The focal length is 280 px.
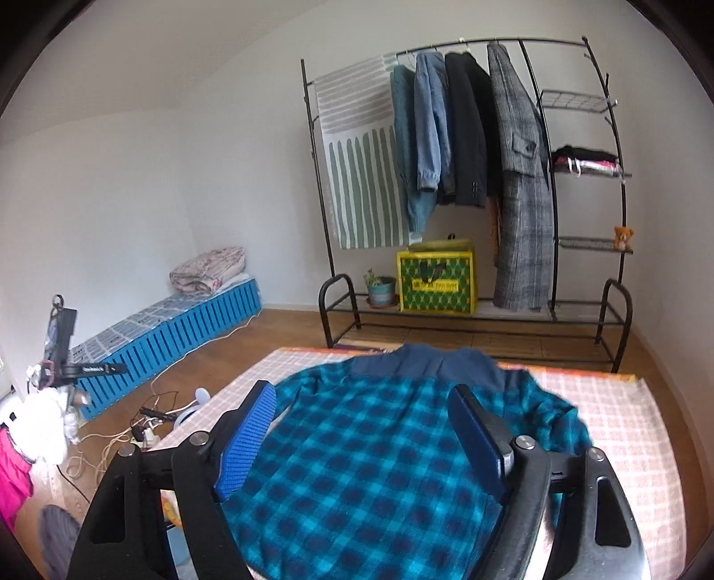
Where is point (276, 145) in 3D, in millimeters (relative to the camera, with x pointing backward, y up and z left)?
(-1623, 1170, 589)

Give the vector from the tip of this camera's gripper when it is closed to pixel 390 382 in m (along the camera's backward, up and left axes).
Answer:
(-0.516, -0.136, -0.072)

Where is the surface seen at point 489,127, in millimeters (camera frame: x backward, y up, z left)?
(-695, 616, -436)

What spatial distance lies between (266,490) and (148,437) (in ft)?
3.010

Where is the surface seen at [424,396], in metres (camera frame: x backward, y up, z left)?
(-0.570, -0.187, -0.142)

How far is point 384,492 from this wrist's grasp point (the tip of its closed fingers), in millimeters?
344

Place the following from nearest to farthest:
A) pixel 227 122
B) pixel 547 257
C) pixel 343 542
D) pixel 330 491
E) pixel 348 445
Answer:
pixel 343 542, pixel 330 491, pixel 348 445, pixel 547 257, pixel 227 122

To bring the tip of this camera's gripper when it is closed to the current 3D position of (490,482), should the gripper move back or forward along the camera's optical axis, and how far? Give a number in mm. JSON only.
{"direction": "back", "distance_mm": 60}

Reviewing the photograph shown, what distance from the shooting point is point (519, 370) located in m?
0.574

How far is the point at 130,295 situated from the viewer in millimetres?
1839

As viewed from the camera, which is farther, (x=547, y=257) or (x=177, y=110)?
(x=177, y=110)

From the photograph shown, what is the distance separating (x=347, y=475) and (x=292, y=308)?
6.123 feet

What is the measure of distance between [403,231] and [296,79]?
4.527 feet

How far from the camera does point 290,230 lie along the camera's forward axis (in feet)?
6.147

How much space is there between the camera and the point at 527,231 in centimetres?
79.1

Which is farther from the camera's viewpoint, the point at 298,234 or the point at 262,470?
the point at 298,234

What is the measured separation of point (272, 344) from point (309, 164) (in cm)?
118.6

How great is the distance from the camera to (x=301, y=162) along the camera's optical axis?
1609 mm

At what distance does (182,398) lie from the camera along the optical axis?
3.920 ft

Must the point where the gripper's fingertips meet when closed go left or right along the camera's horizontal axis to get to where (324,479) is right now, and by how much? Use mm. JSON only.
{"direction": "left", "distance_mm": 62}

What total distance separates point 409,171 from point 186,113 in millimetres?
2615

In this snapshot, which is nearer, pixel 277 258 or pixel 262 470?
pixel 262 470

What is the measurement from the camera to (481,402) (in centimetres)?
51.6

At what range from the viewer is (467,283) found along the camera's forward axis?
1.048m

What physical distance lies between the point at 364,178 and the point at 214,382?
1295 millimetres

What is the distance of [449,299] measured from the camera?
110.9 centimetres

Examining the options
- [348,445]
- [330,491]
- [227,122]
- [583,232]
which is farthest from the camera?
[227,122]
